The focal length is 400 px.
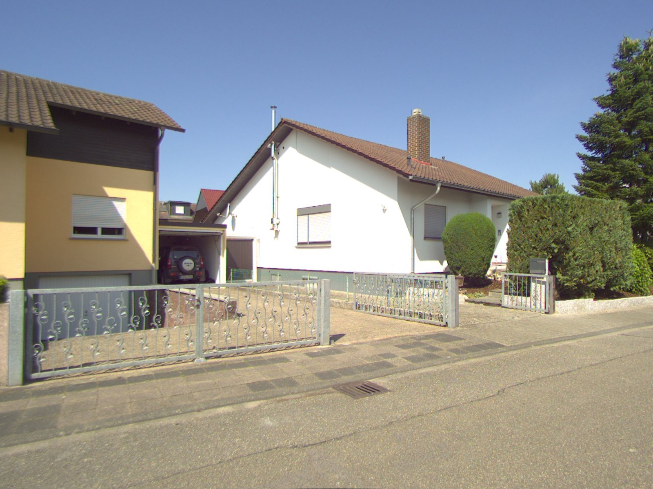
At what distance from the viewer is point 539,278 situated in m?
10.3

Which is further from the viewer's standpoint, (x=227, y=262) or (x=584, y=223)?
(x=227, y=262)

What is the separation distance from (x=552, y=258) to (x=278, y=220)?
480 inches

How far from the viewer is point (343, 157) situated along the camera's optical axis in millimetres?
15646

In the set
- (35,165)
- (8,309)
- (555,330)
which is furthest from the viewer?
(35,165)

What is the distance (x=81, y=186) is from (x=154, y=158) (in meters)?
2.38

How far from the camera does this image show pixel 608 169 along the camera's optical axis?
55.6 feet

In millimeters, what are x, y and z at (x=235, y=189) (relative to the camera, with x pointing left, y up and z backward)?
(5141, 2974, -22907)

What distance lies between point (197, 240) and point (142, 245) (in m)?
4.71

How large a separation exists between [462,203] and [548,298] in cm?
680

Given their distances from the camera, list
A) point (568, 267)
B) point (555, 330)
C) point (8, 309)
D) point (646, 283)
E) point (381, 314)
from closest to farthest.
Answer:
point (8, 309), point (555, 330), point (381, 314), point (568, 267), point (646, 283)

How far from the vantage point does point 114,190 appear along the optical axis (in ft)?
43.4

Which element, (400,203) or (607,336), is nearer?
(607,336)

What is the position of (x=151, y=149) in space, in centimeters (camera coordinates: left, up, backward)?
(589, 309, -1373)

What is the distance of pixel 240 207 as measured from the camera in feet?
73.6

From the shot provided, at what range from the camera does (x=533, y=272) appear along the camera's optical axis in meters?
10.4

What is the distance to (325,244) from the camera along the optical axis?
16572 mm

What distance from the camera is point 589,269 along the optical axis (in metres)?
10.7

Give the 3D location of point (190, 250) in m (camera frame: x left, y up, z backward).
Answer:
(5.42, -0.23, -16.25)

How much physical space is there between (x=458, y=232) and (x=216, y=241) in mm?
9552

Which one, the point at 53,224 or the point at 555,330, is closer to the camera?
the point at 555,330

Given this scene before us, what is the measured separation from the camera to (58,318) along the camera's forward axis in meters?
12.5

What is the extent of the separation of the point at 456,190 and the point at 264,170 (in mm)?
9545
